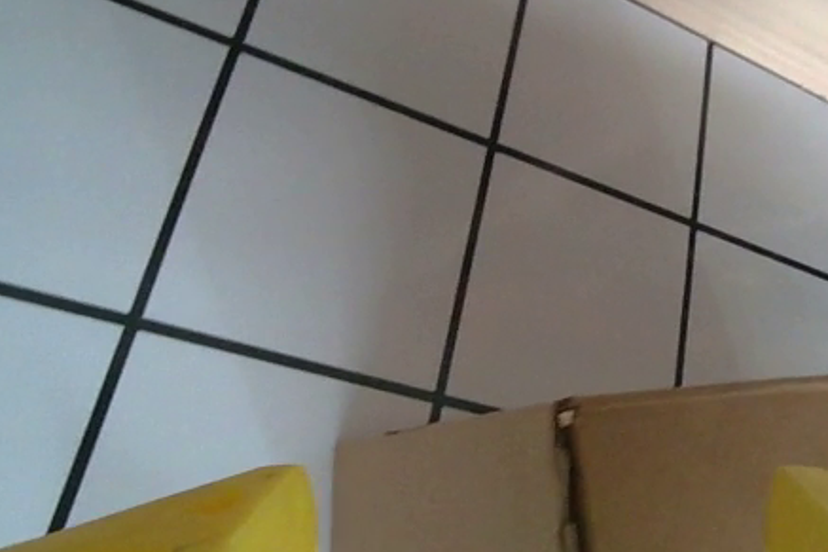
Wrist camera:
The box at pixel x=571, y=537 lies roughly 1.2 inches from the fingertips.
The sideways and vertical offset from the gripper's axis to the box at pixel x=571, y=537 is 0.2 inches to the right and 1.0 inches down.
